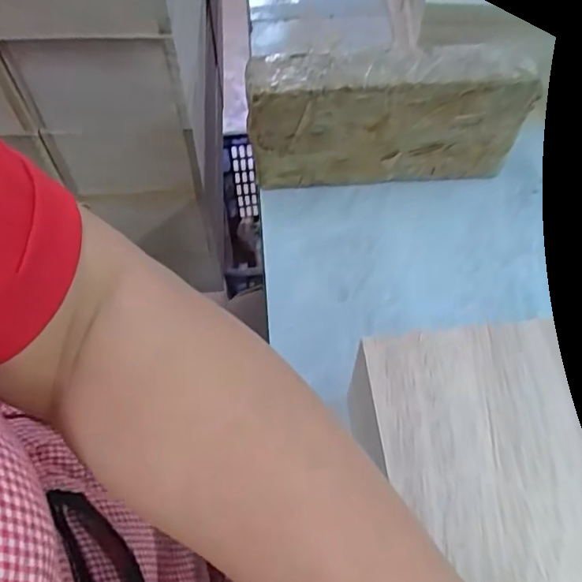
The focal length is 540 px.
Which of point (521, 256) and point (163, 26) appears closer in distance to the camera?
point (163, 26)

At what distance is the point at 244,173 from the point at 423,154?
0.811m

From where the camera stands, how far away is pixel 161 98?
1.389ft

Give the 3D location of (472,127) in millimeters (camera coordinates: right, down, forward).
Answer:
(137, -124, 411)

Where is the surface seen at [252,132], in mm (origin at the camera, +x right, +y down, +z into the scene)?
(-29, -121, 417)

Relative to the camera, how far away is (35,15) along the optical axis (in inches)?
17.87

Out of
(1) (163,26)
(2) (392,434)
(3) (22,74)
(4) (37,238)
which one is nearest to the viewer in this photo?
(4) (37,238)

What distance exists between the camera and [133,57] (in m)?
0.395

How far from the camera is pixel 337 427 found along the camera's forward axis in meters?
0.199

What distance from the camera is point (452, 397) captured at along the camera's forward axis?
273 mm

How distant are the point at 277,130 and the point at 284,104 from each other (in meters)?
0.023

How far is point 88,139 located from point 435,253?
0.302 m

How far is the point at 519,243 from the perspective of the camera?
43.5 centimetres

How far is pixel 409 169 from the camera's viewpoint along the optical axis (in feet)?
1.480

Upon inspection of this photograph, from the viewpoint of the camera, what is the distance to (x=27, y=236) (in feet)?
0.576

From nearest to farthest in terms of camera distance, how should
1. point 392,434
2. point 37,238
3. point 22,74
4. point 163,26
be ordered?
point 37,238, point 392,434, point 163,26, point 22,74

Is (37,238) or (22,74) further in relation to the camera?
(22,74)

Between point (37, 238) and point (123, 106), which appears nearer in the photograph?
point (37, 238)

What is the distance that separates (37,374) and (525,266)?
0.365 meters

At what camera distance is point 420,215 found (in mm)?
436

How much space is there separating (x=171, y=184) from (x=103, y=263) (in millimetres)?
334

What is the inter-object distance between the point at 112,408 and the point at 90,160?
0.353m

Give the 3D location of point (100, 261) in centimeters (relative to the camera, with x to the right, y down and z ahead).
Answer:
(-6.9, -1.1, 19.7)
